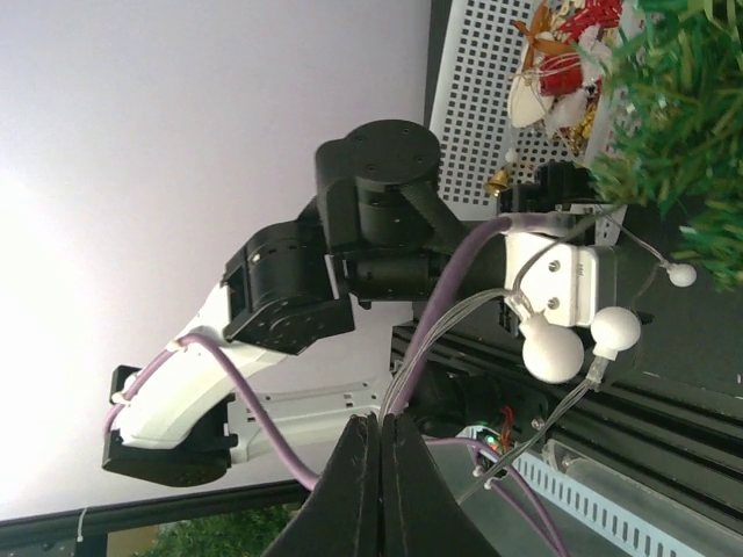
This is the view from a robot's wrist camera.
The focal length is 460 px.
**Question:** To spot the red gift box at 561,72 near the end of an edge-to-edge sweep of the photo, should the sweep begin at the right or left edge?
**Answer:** left

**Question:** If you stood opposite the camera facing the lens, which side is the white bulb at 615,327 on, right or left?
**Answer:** left

